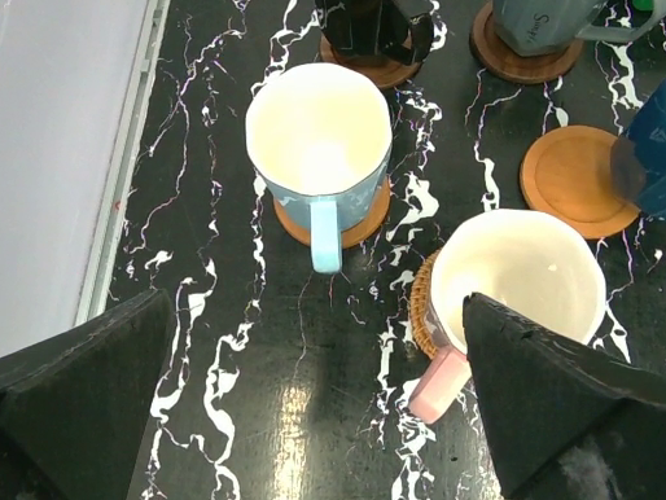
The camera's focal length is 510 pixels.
Q1. Estimate how far from the lens the spot at pixel (318, 65) is. Measure in centimeters. Reply in plain English.
A1. It's about 28.9 cm away.

Q2. Is it the case that the spot at pixel (69, 249) lies farther from the camera than the spot at pixel (378, 485)? Yes or no?
A2. yes

Q3. Where along the depth axis is the spot at pixel (232, 11), counting from the camera? Measure in centimeters. Reply in plain English.
A3. It's about 45.1 cm away.

Q4. farther from camera: the spot at pixel (263, 310) or the spot at pixel (380, 4)? Reply in plain English.
A4. My answer is the spot at pixel (263, 310).

